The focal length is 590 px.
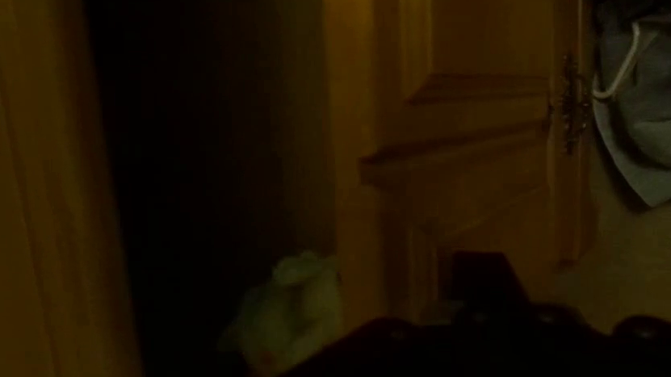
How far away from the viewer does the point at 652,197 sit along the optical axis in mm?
693

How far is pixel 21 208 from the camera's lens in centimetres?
17.8

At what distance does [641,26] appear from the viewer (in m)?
0.648

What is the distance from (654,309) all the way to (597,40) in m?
0.362

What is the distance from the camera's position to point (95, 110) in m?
0.179

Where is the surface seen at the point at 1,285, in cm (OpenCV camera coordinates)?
(-10.4, 3.1, 19.2)

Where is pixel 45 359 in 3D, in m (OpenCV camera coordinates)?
(-0.088, 0.052, 0.185)

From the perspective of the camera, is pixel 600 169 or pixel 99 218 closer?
pixel 99 218

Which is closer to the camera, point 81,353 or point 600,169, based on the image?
point 81,353

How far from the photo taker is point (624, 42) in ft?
2.198

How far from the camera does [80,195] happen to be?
17.5cm

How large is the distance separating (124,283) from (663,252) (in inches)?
29.22

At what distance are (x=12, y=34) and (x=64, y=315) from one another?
3.16 inches

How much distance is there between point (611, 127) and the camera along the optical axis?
700mm

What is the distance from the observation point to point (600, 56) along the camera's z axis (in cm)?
69.9

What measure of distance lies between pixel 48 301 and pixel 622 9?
673mm

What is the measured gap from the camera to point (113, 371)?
18.3 centimetres

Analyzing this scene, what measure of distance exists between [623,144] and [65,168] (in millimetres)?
672

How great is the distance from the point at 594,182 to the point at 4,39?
74.6 centimetres

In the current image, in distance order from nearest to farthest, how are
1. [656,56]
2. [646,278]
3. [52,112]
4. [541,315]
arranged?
1. [541,315]
2. [52,112]
3. [656,56]
4. [646,278]

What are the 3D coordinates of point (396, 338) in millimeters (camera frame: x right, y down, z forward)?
(12, 30, 116)

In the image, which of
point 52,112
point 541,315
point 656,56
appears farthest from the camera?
point 656,56

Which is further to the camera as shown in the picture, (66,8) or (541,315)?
(66,8)
